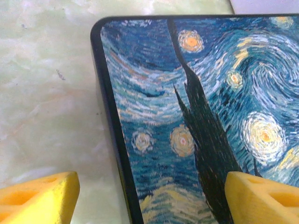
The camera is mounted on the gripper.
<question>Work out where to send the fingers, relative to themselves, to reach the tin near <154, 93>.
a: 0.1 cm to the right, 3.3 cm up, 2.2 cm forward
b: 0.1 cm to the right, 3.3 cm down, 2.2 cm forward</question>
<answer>a</answer>
